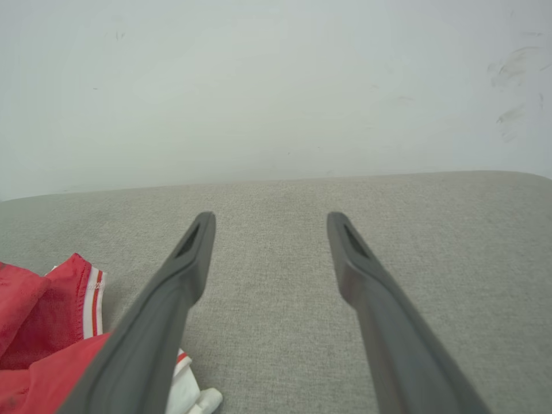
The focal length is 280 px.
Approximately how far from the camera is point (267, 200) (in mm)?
408

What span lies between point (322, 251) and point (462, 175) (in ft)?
0.953

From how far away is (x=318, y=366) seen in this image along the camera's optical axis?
0.212 m

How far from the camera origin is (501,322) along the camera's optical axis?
22.5 cm

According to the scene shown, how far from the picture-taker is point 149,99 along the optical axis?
0.603 metres

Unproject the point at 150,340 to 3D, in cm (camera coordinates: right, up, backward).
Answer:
(-2.9, -3.1, -6.4)

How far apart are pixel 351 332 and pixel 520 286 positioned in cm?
16.2

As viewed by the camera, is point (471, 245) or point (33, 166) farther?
point (33, 166)

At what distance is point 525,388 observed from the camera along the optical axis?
0.185 metres

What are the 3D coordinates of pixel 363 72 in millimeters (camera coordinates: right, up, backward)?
(165, 257, -532)

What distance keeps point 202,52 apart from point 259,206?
14.08 inches

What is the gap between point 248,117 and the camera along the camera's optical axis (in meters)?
0.604

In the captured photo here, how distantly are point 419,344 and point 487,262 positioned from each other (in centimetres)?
27.9

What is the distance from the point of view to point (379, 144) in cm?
61.0

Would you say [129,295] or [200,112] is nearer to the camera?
[129,295]

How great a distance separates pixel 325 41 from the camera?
510mm

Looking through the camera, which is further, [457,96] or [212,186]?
[457,96]

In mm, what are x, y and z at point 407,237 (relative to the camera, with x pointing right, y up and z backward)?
(146, -33, -315)

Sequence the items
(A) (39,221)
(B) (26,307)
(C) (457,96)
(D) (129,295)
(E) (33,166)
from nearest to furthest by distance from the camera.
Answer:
(B) (26,307) → (D) (129,295) → (A) (39,221) → (C) (457,96) → (E) (33,166)

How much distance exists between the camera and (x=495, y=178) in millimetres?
416

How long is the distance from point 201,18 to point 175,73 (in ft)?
0.392

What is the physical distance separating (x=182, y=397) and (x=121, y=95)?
63.0cm

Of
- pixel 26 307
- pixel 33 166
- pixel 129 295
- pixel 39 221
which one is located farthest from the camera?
pixel 33 166
